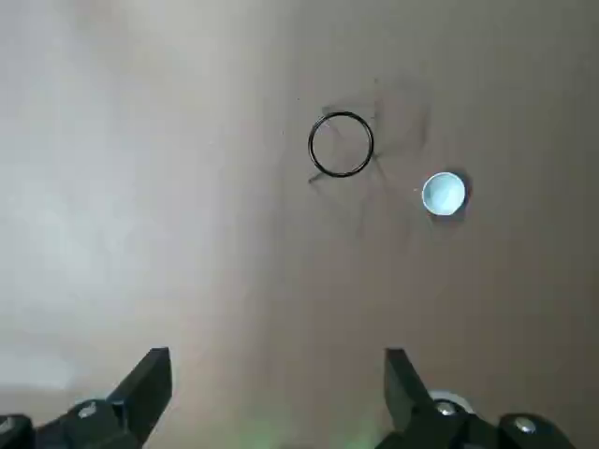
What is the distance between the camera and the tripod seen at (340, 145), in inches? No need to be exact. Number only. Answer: 23
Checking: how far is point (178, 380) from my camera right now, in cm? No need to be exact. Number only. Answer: 65
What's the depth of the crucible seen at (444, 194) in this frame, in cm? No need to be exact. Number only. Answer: 57
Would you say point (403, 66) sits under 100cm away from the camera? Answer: yes
